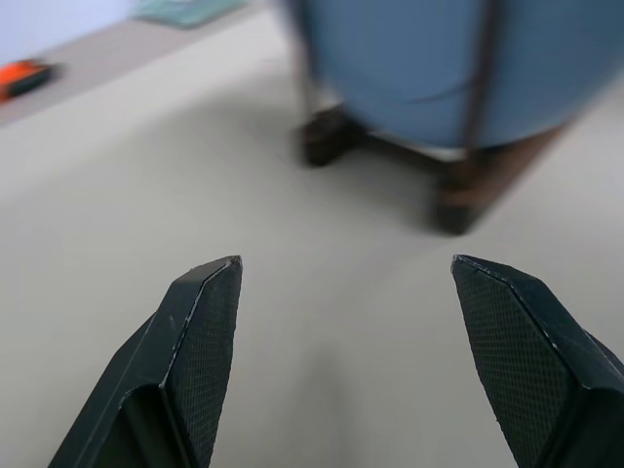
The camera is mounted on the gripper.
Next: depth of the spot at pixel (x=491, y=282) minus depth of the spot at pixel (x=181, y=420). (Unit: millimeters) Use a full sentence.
The depth of the spot at pixel (x=491, y=282) exceeds that of the spot at pixel (x=181, y=420) by 21 millimeters.

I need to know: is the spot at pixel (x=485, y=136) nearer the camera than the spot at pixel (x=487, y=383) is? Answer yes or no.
No

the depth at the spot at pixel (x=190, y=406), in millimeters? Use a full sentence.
The distance between the lens and the spot at pixel (x=190, y=406) is 64 millimeters.

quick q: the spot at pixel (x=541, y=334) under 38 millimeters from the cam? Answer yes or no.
No

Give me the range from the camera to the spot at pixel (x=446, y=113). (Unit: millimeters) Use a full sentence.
In camera coordinates, the spot at pixel (x=446, y=113) has a depth of 154 millimeters.

